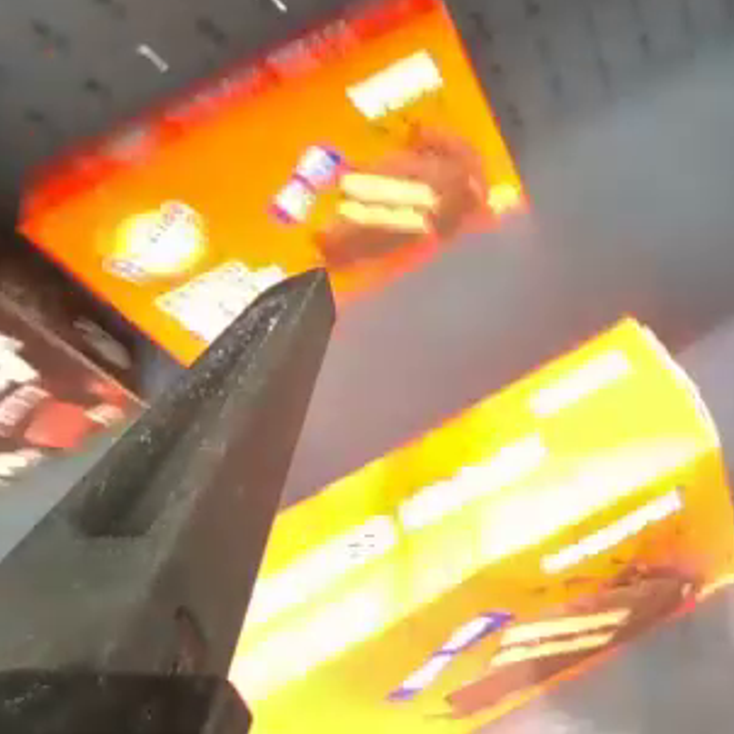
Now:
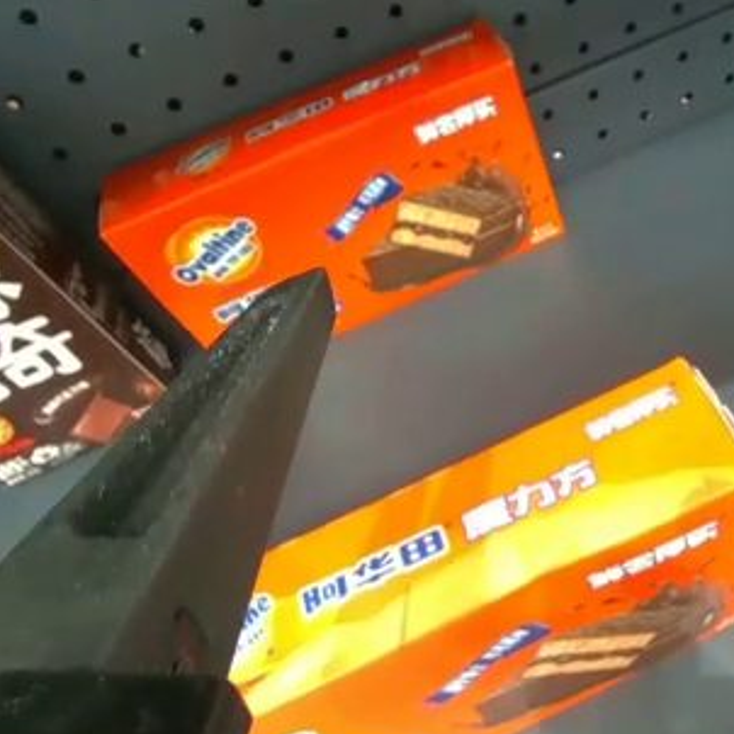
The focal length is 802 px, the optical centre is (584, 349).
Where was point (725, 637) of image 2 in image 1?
[709, 606]
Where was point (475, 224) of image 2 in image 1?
[425, 192]
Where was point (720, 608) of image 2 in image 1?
[696, 579]
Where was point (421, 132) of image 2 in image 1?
[357, 97]
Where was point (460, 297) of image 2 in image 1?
[417, 271]
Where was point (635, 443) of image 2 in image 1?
[585, 414]
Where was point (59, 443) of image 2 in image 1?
[15, 452]
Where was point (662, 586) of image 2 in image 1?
[627, 562]
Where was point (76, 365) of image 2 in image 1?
[29, 371]
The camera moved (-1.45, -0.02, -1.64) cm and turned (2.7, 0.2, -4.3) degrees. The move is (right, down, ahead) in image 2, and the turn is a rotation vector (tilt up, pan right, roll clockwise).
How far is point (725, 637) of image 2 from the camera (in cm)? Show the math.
Match in image 1: (709, 606)
Lens distortion: small
With the camera's turn undone = (709, 606) rotated by (-2.7, -0.2, 4.3) degrees = (687, 657)
Shift in x = 687 - 725 = -38 px
Pixels from centre = 687 - 584 = 103 px
Depth = (focal length * move right - pixels from centre * move ahead) / shift = (802 * (-1.45) - 103 * (-1.64)) / (-38) = (-1162.9 - (-168.92)) / (-38) = -993.98 / (-38) = 26.2 cm
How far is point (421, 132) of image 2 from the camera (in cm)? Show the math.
Match in image 1: (357, 97)
Lens distortion: small
With the camera's turn undone = (357, 97) rotated by (-2.7, -0.2, 4.3) degrees = (375, 122)
Shift in x = 375 - 421 = -46 px
Pixels from centre = 375 - 584 = -209 px
Depth = (focal length * move right - pixels from centre * move ahead) / shift = (802 * (-1.45) - (-209) * (-1.64)) / (-46) = (-1162.9 - 342.76) / (-46) = -1505.66 / (-46) = 32.7 cm
